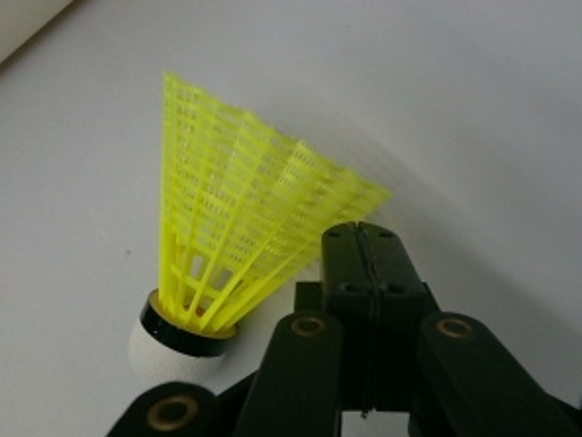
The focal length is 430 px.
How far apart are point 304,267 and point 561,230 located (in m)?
0.072

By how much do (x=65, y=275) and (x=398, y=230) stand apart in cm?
12.2

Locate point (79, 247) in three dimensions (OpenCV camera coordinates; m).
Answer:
(-0.079, 0.011, 0.163)

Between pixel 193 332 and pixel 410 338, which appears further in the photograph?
pixel 193 332

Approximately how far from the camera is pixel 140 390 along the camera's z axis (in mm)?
136

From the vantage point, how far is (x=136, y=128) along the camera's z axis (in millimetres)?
175

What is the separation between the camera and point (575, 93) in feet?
0.413

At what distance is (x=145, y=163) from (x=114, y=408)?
8.7 centimetres

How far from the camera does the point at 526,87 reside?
0.131 metres

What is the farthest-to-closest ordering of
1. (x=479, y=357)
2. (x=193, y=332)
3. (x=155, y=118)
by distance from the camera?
(x=155, y=118) > (x=193, y=332) > (x=479, y=357)

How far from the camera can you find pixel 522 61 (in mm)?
135

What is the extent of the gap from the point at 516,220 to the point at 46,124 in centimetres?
19.1

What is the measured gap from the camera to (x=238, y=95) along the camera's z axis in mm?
165

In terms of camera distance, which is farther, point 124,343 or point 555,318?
point 124,343

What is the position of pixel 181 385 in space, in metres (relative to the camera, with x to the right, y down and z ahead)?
(-0.015, 0.023, 0.060)

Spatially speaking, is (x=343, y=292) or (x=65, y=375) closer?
(x=343, y=292)

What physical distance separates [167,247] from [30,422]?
8.9 centimetres

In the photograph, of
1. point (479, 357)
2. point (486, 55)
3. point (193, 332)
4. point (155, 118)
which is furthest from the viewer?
point (155, 118)

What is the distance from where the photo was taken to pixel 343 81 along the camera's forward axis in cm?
15.3

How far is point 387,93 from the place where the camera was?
0.146 metres

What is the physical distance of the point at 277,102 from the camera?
15.8cm

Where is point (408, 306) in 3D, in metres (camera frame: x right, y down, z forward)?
(0.021, 0.015, 0.073)

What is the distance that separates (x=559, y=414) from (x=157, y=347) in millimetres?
84
